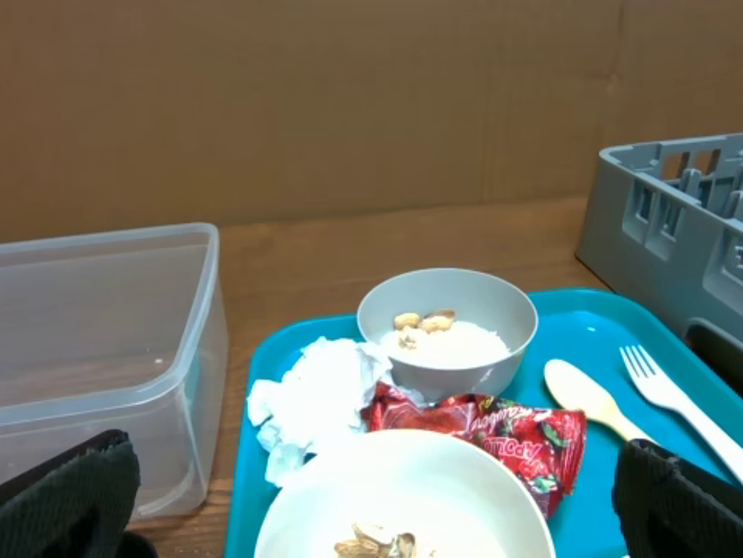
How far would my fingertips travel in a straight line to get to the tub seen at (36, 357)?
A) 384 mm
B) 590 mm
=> A)
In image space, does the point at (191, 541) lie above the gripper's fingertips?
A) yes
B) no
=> B)
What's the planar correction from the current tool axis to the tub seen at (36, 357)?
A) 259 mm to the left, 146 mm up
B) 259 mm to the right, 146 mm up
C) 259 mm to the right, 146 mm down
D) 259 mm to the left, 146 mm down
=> D)
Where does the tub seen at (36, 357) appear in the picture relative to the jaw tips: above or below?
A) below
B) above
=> B)
